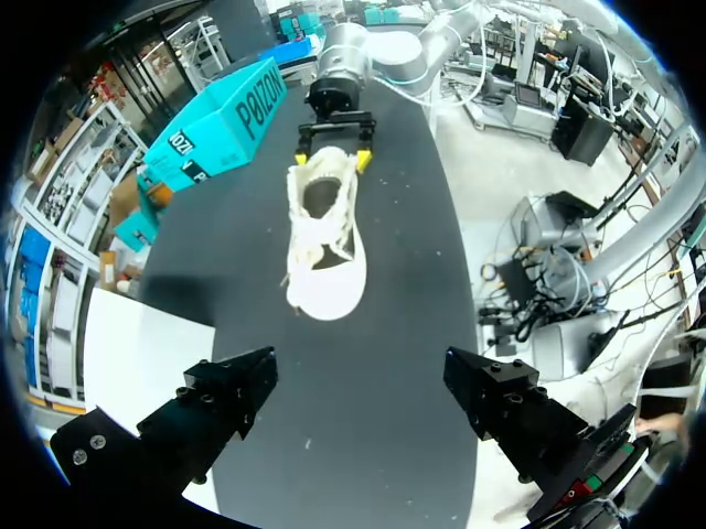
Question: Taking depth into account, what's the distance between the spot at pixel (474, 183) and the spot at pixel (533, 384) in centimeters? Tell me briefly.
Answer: ~142.1cm

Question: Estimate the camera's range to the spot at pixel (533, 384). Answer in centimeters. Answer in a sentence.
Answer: It's roughly 6.0cm from the lens.

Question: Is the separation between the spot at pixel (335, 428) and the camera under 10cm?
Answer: No

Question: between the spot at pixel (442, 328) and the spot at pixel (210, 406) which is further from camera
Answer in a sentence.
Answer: The spot at pixel (442, 328) is deeper.

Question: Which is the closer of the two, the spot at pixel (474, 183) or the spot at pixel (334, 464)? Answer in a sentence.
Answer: The spot at pixel (334, 464) is closest.

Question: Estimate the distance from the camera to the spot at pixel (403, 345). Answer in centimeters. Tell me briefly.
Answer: 26.2cm or so.

